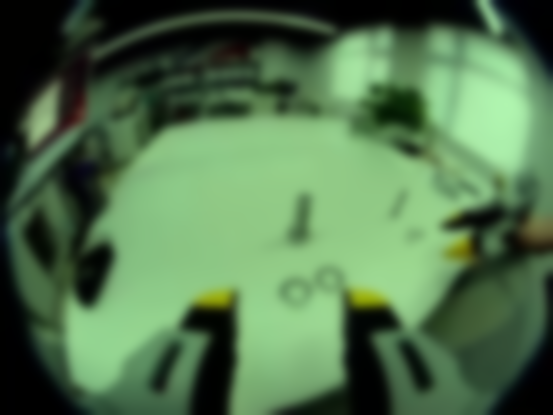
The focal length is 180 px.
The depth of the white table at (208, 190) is 0.335 m.
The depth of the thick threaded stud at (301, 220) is 0.230 m.
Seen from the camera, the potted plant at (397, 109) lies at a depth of 0.723 m.
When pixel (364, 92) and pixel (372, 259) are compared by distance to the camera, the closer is pixel (372, 259).
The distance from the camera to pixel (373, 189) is 0.396 m.
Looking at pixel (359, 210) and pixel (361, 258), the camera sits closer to pixel (361, 258).
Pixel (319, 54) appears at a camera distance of 3.437 m.
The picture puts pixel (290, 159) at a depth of 0.485 m.
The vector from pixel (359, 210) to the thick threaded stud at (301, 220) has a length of 0.150 m.
